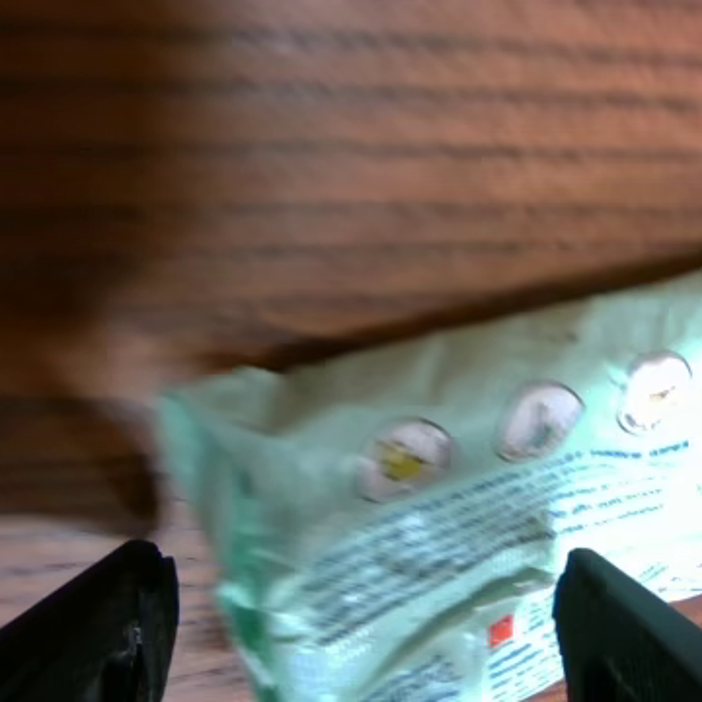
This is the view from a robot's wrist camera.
What vertical correction in the tool frame aligns the tool tip with the pale green packet?
(a) up 0.02m
(b) down 0.02m
(a) up 0.02m
